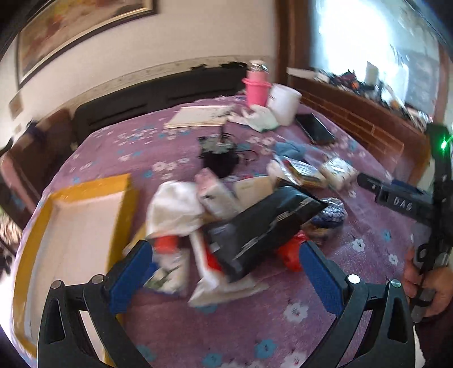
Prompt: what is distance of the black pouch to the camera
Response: 14.3 centimeters

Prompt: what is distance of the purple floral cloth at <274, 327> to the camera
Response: 12.8 centimeters

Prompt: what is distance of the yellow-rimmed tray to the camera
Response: 21.0 centimeters

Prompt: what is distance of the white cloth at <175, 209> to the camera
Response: 18.2 centimeters

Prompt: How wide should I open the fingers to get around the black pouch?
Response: 4.7 centimeters

